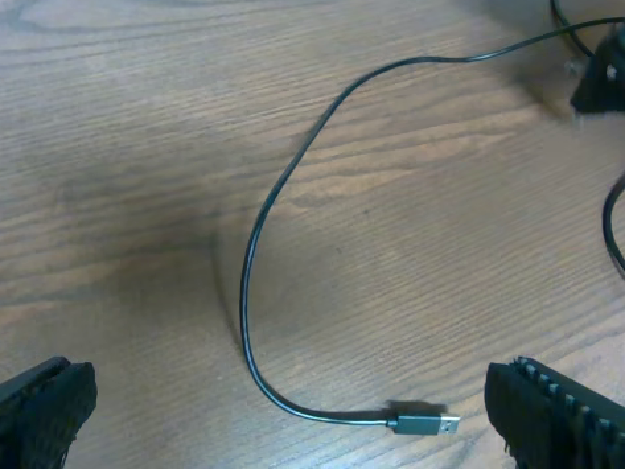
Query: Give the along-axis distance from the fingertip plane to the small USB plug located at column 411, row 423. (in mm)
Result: 113 mm
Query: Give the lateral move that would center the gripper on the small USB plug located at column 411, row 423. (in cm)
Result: 7.3 cm to the right
